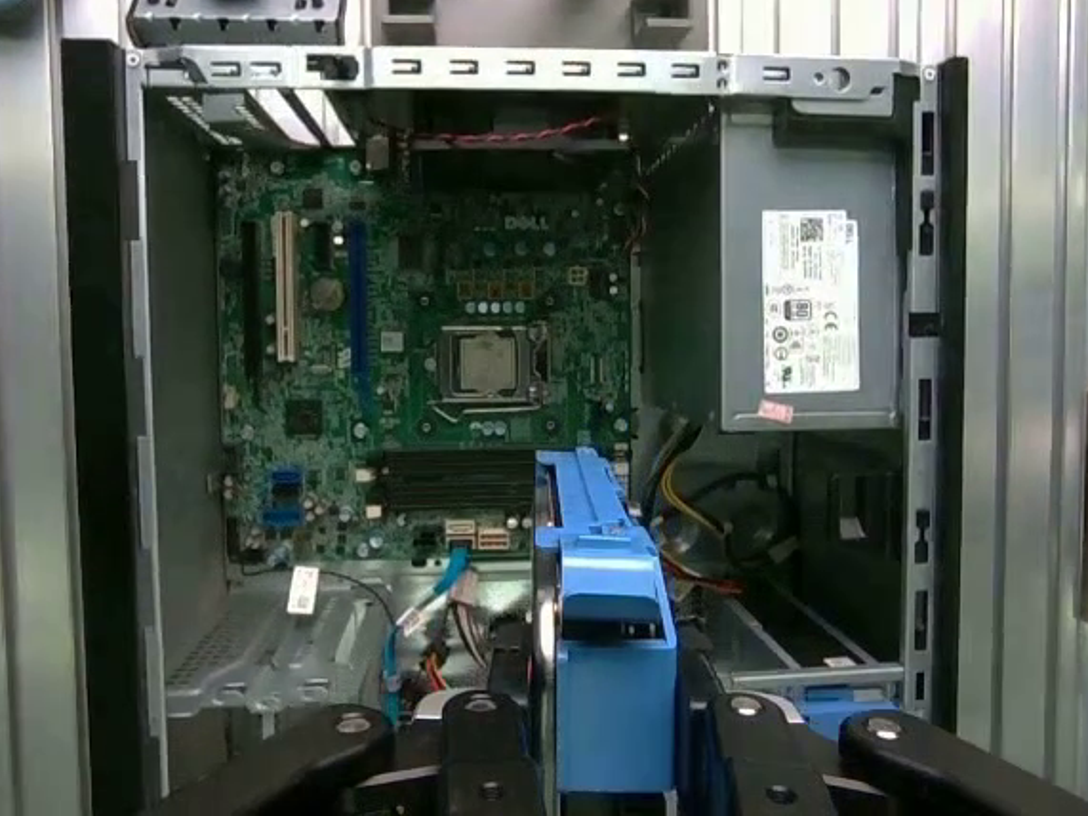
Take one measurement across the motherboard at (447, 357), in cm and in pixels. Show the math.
Actual size ≈ 24.2 cm
Edge pixels: (221, 357), (629, 357)
Apparent size = 629 - 221 = 408 px
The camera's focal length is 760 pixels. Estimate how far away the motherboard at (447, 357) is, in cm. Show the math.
Depth = focal length × actual size / apparent size = 760 × 24.2 / 408 = 45.1 cm
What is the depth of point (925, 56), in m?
0.484
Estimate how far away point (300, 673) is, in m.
0.336
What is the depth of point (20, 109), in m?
0.441
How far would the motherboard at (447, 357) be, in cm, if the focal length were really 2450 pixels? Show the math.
Depth = focal length × actual size / apparent size = 2450 × 24.2 / 408 = 145.3 cm
